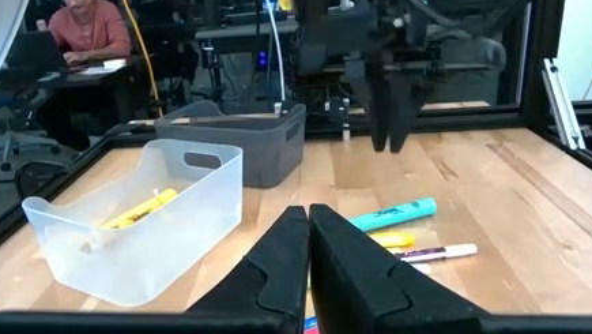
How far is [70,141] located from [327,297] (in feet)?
10.59

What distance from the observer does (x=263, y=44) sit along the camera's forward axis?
1.24 metres

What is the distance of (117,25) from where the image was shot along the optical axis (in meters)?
2.41

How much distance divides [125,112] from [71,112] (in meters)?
0.82

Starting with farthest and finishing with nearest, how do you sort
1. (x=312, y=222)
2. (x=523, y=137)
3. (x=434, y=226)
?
(x=523, y=137), (x=434, y=226), (x=312, y=222)

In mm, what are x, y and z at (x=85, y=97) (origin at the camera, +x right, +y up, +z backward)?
(-1297, 425, -2603)

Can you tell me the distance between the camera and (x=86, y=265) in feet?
1.22

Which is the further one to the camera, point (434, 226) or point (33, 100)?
point (33, 100)

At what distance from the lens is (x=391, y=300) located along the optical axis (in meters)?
0.06

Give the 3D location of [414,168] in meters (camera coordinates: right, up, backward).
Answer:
(0.163, -0.001, -0.626)

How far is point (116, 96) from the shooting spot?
229.0 cm

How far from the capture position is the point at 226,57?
1280mm

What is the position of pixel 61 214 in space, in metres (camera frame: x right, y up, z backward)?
(-0.242, -0.049, -0.440)

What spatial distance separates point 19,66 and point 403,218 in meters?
2.12

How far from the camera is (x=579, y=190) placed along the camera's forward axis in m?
0.54

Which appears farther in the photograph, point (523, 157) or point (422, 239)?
point (523, 157)

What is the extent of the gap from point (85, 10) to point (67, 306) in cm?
245.6

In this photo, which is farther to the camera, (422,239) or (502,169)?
(502,169)

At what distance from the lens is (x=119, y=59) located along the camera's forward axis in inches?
92.04

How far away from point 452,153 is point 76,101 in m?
2.68

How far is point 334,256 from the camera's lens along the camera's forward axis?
82mm

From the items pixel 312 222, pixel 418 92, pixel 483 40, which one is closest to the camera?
pixel 312 222

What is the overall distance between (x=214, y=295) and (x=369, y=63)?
35.7cm
